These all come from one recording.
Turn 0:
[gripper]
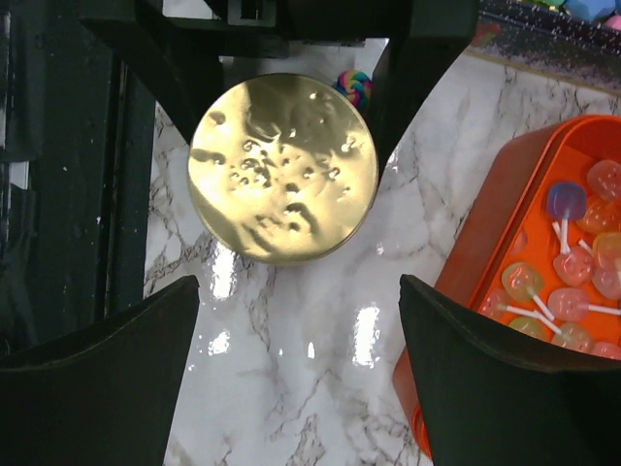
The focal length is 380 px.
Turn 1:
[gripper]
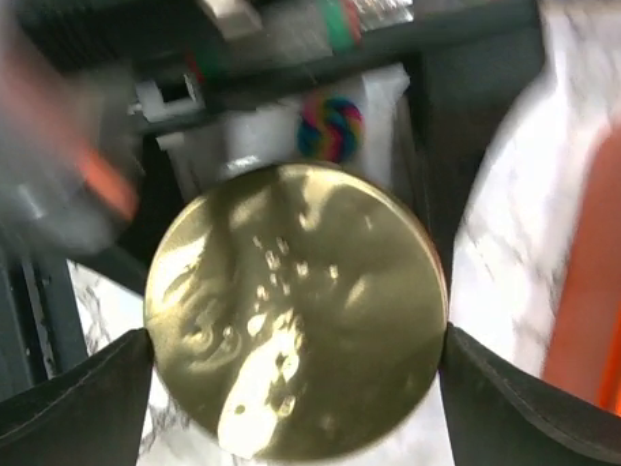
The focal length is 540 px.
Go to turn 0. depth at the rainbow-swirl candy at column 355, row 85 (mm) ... 219
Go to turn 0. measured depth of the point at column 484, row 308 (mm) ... 228
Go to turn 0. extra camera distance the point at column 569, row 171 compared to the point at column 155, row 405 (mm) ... 111
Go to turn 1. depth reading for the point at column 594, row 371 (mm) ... 152
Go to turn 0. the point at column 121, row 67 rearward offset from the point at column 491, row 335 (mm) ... 145
